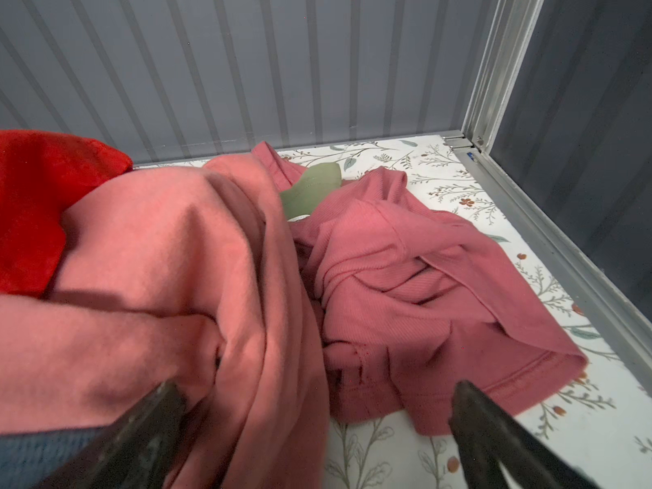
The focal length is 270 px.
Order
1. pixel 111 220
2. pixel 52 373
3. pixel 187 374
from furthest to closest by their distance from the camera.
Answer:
pixel 111 220 > pixel 187 374 > pixel 52 373

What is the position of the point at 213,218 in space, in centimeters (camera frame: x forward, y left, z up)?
(10.8, 4.5, 1.0)

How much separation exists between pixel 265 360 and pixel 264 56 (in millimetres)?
390

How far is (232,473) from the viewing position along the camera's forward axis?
0.313 feet

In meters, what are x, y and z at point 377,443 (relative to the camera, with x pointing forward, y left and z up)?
(0.166, -0.030, -0.111)

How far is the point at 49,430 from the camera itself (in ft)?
0.23

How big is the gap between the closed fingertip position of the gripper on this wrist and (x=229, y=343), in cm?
3.8

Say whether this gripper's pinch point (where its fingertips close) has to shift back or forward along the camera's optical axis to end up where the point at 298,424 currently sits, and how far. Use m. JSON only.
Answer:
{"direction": "forward", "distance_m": 0.035}

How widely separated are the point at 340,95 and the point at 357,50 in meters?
0.06

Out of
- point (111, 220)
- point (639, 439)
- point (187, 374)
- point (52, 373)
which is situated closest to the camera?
point (52, 373)

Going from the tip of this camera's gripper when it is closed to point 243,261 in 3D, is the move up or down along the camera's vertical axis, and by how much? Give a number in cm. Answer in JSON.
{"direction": "up", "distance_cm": 4.2}

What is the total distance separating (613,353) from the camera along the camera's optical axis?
0.20 meters

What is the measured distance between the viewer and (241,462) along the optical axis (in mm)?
98

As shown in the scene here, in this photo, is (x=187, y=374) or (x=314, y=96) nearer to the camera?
(x=187, y=374)

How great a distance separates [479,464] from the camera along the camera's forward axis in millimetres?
84

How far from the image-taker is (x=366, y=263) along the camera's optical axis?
0.552 ft

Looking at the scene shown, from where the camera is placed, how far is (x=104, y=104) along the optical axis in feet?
1.29

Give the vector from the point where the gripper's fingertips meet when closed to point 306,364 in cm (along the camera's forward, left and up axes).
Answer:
(4.5, 0.6, -0.8)

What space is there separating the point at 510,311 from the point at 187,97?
1.514 ft

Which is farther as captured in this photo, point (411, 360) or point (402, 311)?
point (411, 360)

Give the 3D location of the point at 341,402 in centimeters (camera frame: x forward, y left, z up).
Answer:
(17.3, -0.9, -9.2)

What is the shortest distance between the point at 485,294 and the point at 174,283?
0.592 feet

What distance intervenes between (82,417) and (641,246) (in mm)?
395

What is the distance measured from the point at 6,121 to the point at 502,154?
2.474ft

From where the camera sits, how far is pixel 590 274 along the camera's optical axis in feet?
0.88

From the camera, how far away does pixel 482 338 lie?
0.19 meters
